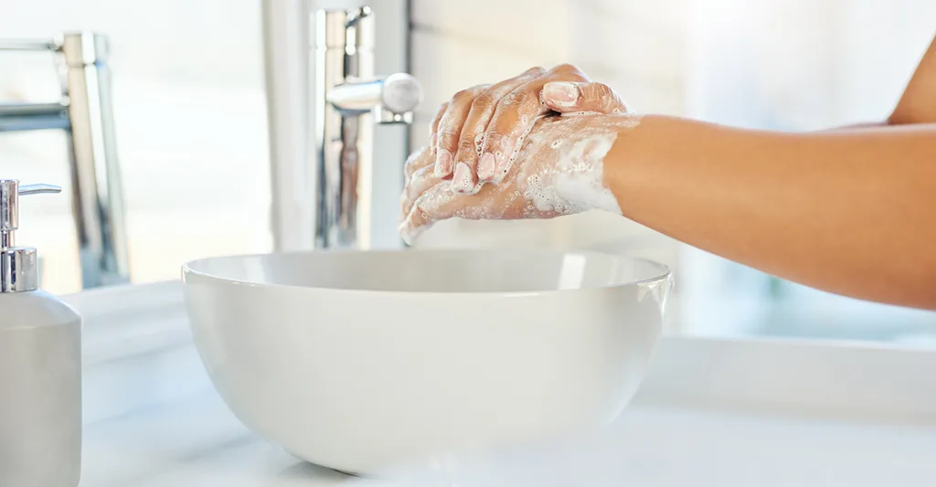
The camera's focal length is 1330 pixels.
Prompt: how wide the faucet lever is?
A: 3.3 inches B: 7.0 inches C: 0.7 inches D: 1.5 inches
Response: D

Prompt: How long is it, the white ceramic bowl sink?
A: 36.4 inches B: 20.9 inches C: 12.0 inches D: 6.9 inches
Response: C

